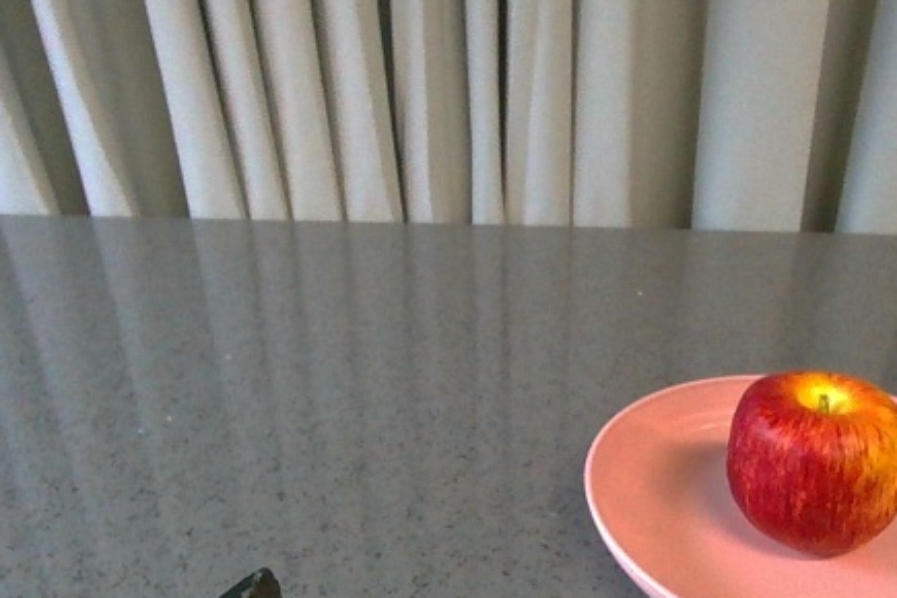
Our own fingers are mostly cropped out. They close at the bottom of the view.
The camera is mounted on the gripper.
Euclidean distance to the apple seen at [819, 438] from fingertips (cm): 22
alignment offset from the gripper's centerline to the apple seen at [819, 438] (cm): right by 9, down by 9
